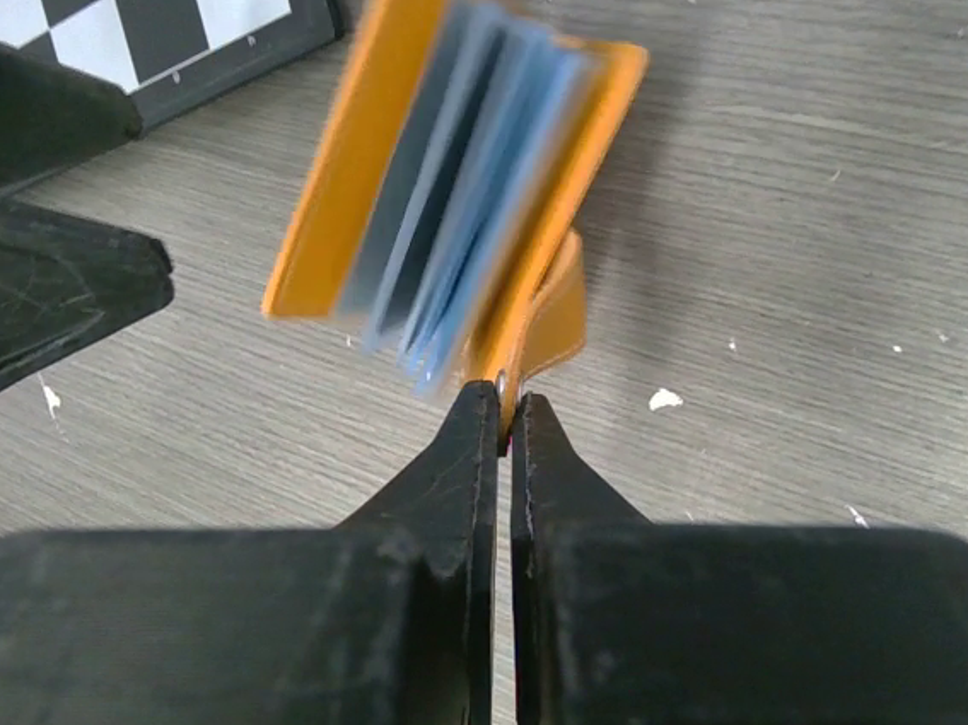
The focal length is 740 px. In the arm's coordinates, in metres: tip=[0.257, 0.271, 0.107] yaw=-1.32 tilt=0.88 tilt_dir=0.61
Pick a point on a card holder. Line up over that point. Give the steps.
Card holder: pixel (395, 55)
Spot straight below the gripper: (627, 356)
Offset right in the picture ≈ -0.036 m
Offset up in the picture ≈ 0.077 m
Picture right, in the arm's axes = (cos(yaw), sin(yaw)) = (cos(-1.32), sin(-1.32)) = (0.248, -0.969)
Picture up, in the arm's axes = (-sin(yaw), cos(yaw)) = (0.969, 0.248)
Move = offset right × picture right + offset up × picture up = -0.036 × (0.248, -0.969) + 0.077 × (0.969, 0.248) = (0.066, 0.054) m
Goal = tip + move = (0.257, 0.271) + (0.066, 0.054) = (0.323, 0.325) m
Length of the move = √(0.066² + 0.054²) = 0.085 m
Already lined up (within 0.02 m)? 0.085 ≥ 0.02, so no
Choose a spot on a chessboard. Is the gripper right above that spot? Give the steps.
Chessboard: pixel (169, 0)
Spot straight below the gripper: (627, 356)
Offset right in the picture ≈ -0.159 m
Offset up in the picture ≈ 0.120 m
Picture right, in the arm's axes = (cos(yaw), sin(yaw)) = (cos(-1.32), sin(-1.32)) = (0.248, -0.969)
Picture up, in the arm's axes = (-sin(yaw), cos(yaw)) = (0.969, 0.248)
Move = offset right × picture right + offset up × picture up = -0.159 × (0.248, -0.969) + 0.120 × (0.969, 0.248) = (0.077, 0.184) m
Goal = tip + move = (0.257, 0.271) + (0.077, 0.184) = (0.334, 0.455) m
Length of the move = √(0.077² + 0.184²) = 0.199 m
Lined up (within 0.02 m)? 0.199 ≥ 0.02, so no
